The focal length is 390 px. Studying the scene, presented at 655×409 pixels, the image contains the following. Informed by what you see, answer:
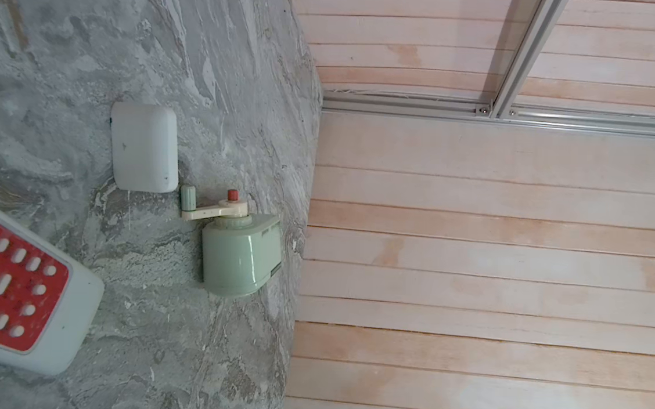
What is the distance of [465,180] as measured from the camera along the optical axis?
2.672ft

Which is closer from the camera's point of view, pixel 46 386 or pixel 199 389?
pixel 46 386

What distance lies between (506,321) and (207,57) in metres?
0.68

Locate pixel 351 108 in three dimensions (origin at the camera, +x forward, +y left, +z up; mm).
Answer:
(869, -57, 195)

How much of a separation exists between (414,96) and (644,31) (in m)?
0.42

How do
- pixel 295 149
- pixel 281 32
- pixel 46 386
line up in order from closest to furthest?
pixel 46 386
pixel 281 32
pixel 295 149

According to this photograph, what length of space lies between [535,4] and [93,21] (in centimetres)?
57.2

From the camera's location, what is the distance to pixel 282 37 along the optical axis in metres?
0.58

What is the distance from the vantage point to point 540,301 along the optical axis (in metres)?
0.73

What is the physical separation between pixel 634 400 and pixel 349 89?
82.8 centimetres

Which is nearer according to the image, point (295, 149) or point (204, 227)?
point (204, 227)

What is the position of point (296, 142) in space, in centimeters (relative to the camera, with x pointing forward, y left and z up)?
(66.9, 4.6, 9.4)

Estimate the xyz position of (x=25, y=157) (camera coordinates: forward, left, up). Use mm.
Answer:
(227, 149, 21)

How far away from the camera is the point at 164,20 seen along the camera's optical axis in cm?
32.5

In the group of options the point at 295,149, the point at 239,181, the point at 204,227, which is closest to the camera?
the point at 204,227

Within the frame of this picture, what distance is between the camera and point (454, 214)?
80.2 centimetres

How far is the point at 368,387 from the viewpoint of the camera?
0.75m

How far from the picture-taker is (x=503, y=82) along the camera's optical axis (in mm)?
703

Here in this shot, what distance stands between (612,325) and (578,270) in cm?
12.1

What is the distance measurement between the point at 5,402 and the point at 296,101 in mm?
511

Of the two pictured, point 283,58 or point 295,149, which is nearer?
point 283,58

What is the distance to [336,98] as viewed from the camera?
868 mm

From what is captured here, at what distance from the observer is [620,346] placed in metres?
0.69
